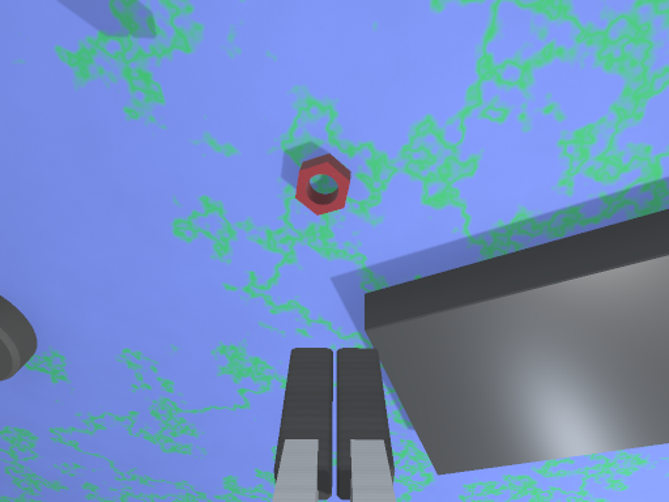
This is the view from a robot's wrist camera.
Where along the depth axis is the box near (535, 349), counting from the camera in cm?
21.2 cm.

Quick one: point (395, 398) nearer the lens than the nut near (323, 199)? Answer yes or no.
No.

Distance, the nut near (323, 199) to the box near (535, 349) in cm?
14.4 cm.

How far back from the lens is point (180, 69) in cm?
17.9 cm.

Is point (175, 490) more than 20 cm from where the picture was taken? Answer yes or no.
Yes.

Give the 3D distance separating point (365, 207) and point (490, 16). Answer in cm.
10.2 cm.

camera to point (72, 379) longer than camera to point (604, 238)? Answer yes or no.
Yes.

